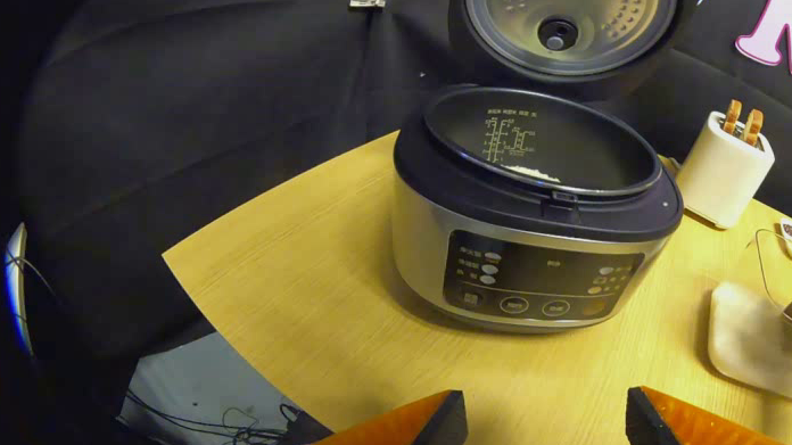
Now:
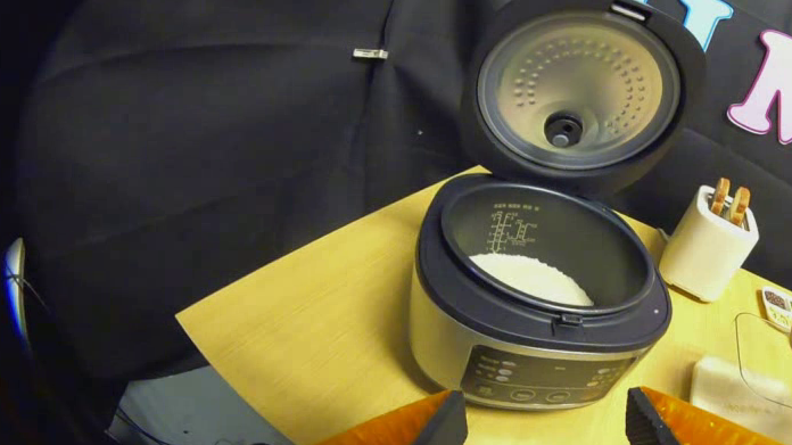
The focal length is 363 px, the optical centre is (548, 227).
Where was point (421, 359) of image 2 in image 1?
[405, 272]
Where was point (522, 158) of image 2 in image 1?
[515, 64]
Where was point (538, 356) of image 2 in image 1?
[527, 244]
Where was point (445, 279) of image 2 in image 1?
[422, 161]
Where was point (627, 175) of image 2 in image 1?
[628, 82]
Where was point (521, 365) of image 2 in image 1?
[508, 259]
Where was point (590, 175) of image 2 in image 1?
[588, 80]
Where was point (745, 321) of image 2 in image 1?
[765, 243]
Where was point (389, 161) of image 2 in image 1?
[391, 105]
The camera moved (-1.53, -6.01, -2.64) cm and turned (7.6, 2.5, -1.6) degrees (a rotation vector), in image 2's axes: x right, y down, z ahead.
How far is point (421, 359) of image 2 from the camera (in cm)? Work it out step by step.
Same point in image 1: (405, 272)
Lens distortion: too large to triangulate
Depth by eye ≈ 26.4 cm
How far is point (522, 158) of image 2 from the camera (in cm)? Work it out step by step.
Same point in image 1: (515, 64)
Lens distortion: too large to triangulate
Depth by eye ≈ 39.3 cm
